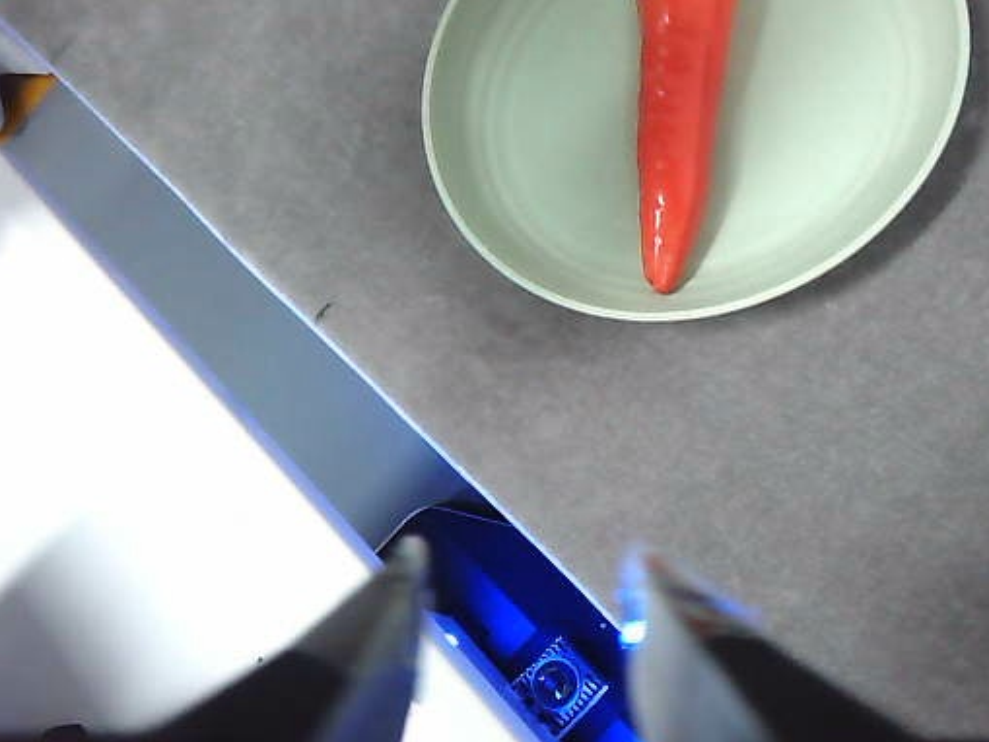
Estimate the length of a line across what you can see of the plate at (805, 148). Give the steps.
Real size ≈ 18.9 cm
Opposite edges: (422, 129), (953, 129)
Apparent size = 953 - 422 = 531 px
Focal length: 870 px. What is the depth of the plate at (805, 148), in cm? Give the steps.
Depth = focal length * real size / apparent size = 870 * 18.9 / 531 = 31.0 cm
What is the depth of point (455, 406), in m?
0.341
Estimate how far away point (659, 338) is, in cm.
32.5
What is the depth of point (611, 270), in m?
0.328
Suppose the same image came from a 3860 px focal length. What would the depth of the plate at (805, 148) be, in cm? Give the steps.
Depth = focal length * real size / apparent size = 3860 * 18.9 / 531 = 137.4 cm
